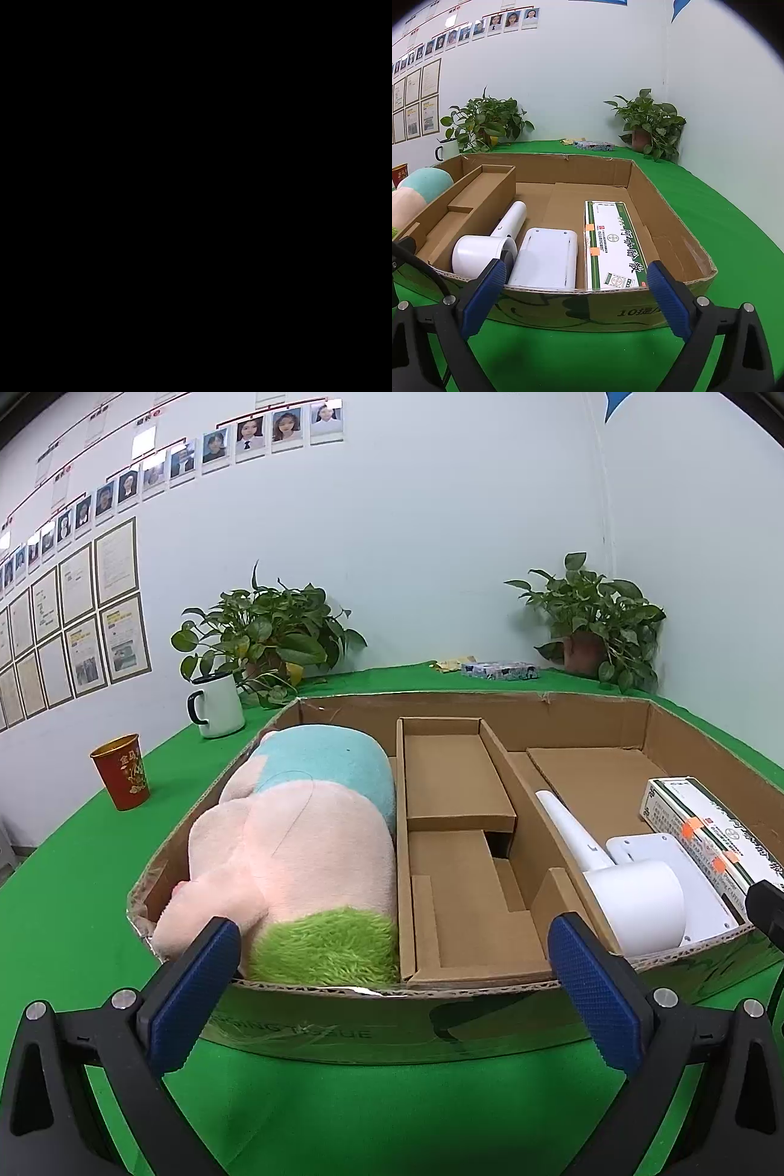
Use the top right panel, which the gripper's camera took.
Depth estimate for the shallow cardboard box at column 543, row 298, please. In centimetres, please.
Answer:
The estimated depth of the shallow cardboard box at column 543, row 298 from the camera is 9.7 cm.
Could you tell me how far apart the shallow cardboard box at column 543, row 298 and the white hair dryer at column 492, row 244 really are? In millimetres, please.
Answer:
The vector from the shallow cardboard box at column 543, row 298 to the white hair dryer at column 492, row 244 has a length of 70 mm.
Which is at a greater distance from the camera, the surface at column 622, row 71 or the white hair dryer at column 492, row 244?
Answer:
Of the surface at column 622, row 71 and the white hair dryer at column 492, row 244, the camera is farther from the surface at column 622, row 71.
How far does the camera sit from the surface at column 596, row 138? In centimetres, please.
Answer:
Seen from the camera, the surface at column 596, row 138 lies at a depth of 108.2 cm.
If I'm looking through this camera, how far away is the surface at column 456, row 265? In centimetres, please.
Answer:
From the viewpoint of this photo, the surface at column 456, row 265 is 11.8 cm away.
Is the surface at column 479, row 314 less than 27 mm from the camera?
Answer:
no
